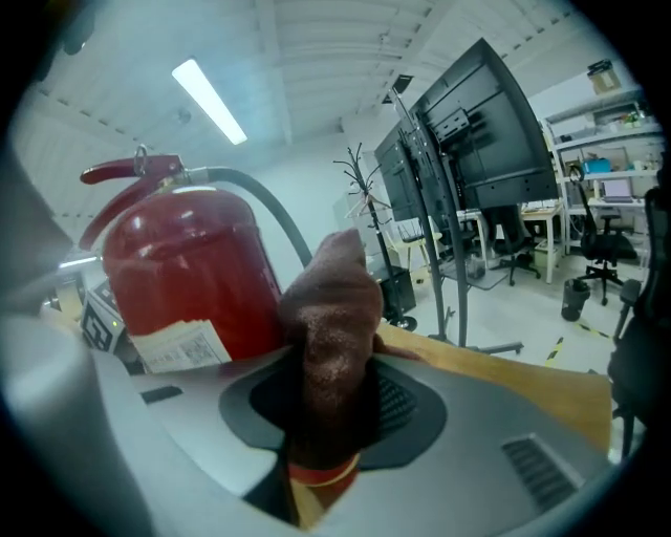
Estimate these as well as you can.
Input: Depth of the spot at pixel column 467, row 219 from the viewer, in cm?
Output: 219.4 centimeters
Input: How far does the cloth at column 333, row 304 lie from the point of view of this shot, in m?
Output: 0.082 meters
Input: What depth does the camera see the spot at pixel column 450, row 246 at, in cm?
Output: 249.5 centimeters
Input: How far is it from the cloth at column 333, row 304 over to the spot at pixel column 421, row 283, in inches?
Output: 94.9 inches
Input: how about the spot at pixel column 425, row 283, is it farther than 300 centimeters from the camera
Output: no
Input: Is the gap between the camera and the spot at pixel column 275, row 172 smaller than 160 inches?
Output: yes
